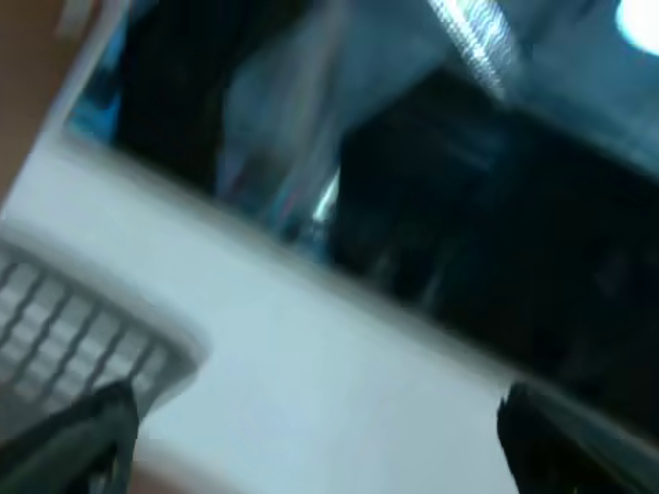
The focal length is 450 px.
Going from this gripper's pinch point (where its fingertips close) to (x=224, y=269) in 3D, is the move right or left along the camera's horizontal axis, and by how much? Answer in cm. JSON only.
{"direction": "left", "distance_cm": 16.0}

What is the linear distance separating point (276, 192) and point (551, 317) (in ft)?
1.495

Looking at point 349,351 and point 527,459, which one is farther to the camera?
point 349,351

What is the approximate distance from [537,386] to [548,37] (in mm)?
504

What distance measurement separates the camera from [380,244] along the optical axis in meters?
0.684

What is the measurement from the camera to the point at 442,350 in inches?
27.07

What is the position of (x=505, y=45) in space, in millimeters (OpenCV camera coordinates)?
(243, -278, 620)

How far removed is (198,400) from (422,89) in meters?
0.591

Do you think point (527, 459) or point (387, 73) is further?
point (387, 73)

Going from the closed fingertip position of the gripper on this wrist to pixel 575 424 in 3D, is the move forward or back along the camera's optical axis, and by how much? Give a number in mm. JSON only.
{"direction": "back", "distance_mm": 24}

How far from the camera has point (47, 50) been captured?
2.080 ft

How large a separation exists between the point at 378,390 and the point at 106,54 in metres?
0.681

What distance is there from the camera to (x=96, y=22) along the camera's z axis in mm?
694

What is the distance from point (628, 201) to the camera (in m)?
0.654

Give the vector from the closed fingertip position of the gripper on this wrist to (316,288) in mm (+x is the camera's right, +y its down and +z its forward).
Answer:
(-17, 31, 595)

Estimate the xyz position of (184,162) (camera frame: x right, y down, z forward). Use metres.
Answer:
(-0.229, -0.133, 0.696)

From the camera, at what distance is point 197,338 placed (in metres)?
0.696

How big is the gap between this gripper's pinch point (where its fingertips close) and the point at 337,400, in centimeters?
63.7

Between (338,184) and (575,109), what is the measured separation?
0.352 m

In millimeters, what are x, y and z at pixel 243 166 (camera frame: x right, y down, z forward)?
(-135, -126, 695)

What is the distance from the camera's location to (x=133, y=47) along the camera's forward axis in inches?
27.25

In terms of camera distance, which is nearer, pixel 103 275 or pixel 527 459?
pixel 527 459

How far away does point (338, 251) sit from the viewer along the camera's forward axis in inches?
27.09

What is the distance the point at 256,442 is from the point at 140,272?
12.81 inches

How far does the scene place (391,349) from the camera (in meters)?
0.691
